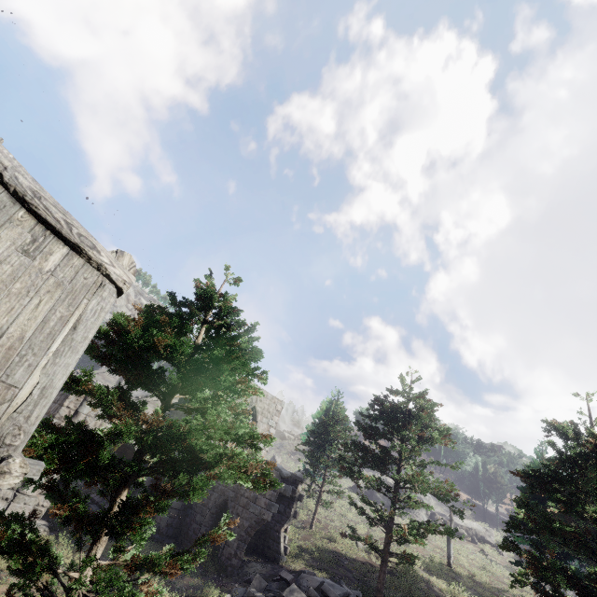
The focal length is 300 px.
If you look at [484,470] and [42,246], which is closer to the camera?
[42,246]

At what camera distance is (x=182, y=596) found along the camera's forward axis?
1159cm

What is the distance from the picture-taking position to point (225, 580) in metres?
13.3

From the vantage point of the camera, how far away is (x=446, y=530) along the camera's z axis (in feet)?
43.6

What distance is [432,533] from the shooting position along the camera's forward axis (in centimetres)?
1352

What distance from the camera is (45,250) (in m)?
3.98

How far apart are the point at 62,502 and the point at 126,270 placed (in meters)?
5.32

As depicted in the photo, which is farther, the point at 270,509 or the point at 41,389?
the point at 270,509

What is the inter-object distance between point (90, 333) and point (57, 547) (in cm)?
1462

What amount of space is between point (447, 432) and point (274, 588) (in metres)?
10.9

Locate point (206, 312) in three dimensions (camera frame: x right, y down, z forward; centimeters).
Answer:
(-250, 37, 812)

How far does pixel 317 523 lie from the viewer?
2356 centimetres

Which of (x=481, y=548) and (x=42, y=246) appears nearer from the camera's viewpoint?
(x=42, y=246)

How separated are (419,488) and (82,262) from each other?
17821mm

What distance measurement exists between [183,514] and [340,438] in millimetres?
13386

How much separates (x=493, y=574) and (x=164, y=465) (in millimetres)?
35600

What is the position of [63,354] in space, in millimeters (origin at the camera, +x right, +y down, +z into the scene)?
(-3081, 741, 3920)

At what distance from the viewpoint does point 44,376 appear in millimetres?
3744

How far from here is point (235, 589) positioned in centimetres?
1274

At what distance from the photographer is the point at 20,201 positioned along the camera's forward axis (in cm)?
387

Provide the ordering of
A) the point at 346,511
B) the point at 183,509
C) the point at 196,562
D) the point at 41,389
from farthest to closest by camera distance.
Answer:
the point at 346,511
the point at 183,509
the point at 196,562
the point at 41,389

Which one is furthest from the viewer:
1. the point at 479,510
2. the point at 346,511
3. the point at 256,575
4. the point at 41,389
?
the point at 479,510

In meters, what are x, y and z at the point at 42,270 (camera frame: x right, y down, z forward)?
(-3.36, -0.37, 3.92)
